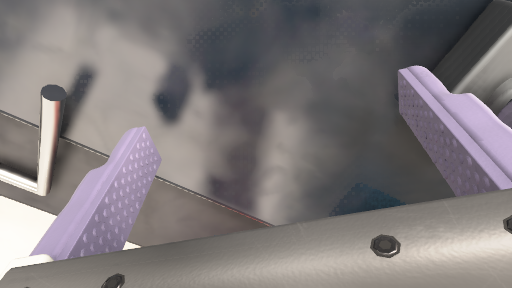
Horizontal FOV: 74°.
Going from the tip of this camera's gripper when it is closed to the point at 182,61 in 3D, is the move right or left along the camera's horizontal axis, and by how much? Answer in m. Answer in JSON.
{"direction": "left", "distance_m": 0.041}

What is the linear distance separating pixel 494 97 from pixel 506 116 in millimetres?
34

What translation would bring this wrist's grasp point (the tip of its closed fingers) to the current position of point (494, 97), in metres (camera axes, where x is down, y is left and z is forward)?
(-0.008, -0.093, -0.011)

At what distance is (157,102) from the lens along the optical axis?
172 millimetres

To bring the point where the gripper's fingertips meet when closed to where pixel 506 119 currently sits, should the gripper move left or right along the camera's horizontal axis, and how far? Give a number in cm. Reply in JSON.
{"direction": "right", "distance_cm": 7.7}

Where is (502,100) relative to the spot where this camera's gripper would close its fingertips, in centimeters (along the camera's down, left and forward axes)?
(-0.6, -9.3, -1.5)

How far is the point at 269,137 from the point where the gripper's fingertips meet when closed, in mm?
31

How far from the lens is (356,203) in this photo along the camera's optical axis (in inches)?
8.10

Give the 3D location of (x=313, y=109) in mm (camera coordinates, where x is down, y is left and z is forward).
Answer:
(-18, -29, 174)

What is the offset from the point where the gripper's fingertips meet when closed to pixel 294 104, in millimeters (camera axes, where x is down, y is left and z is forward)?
(-9, -14, 21)

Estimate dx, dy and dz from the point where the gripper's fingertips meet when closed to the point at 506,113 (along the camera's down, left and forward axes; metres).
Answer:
(0.001, -0.077, -0.039)

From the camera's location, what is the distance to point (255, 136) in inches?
7.18

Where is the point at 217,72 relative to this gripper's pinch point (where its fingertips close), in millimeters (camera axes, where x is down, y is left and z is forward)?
(-23, 24, 12)

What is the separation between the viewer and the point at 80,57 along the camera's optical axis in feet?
0.528

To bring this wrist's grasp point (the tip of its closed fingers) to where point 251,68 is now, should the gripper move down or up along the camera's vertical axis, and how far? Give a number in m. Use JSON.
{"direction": "up", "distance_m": 0.025}

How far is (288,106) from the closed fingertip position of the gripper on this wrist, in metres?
0.025

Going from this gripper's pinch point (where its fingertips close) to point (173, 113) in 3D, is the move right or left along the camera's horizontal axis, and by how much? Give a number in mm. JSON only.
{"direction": "left", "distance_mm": 48}

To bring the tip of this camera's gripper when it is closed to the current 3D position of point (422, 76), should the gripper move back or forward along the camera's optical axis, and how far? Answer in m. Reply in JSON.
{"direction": "back", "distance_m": 0.026}
